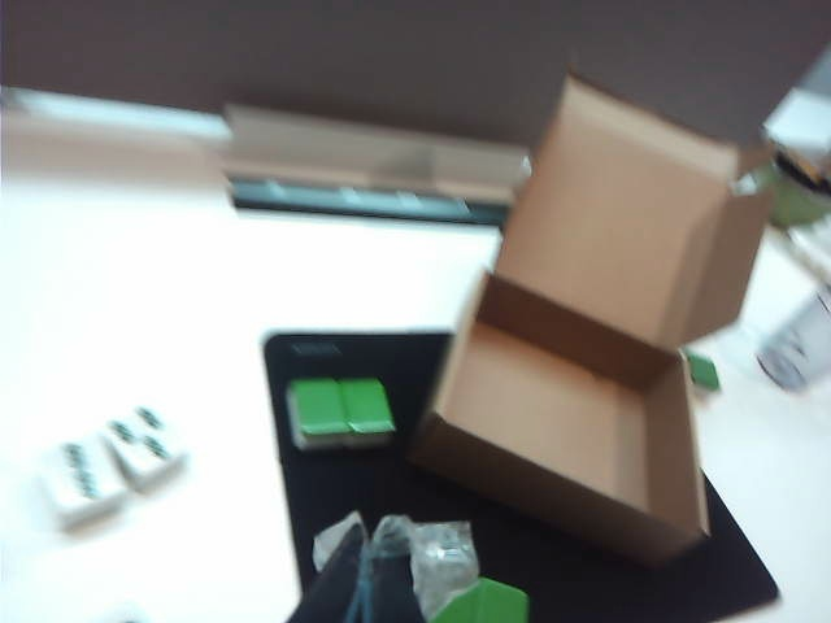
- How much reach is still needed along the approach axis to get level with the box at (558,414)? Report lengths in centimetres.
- 34.1 centimetres
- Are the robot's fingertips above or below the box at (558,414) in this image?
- below
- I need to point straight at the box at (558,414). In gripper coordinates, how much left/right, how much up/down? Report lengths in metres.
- right by 0.121 metres / down by 0.245 metres
